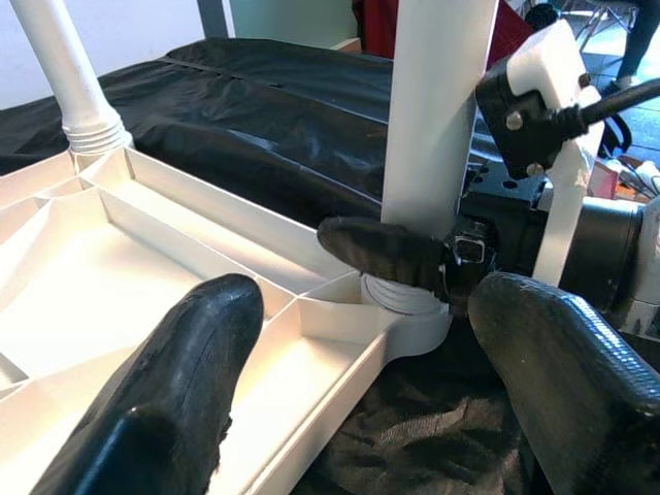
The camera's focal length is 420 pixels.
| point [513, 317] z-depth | 9 cm |
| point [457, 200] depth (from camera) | 18 cm |
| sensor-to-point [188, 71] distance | 56 cm |
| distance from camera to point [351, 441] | 19 cm |
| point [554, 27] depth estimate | 15 cm |
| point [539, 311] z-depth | 8 cm |
